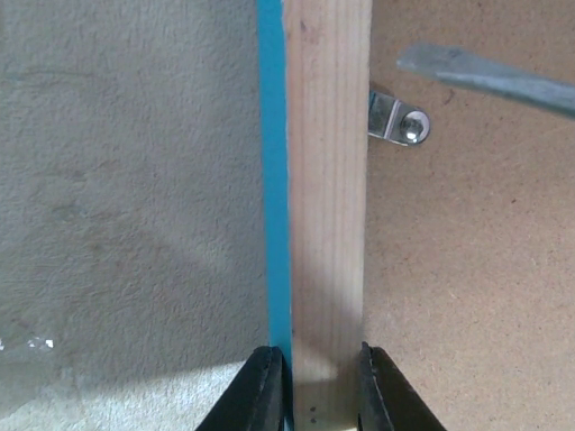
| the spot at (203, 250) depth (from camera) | 4 in |
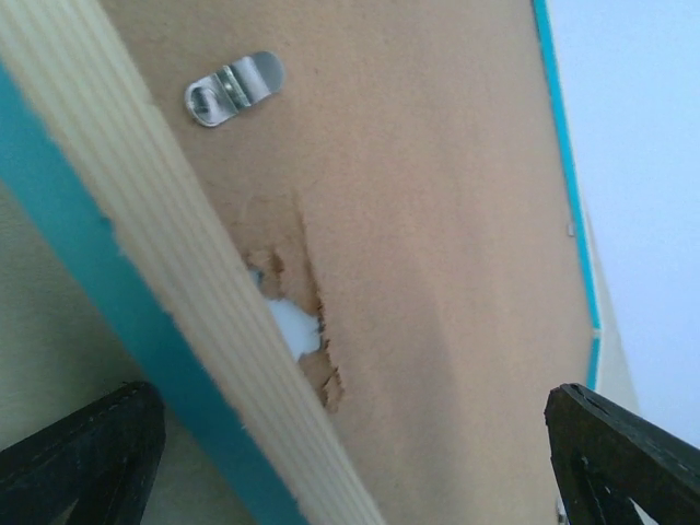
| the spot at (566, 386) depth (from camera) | 4 in |
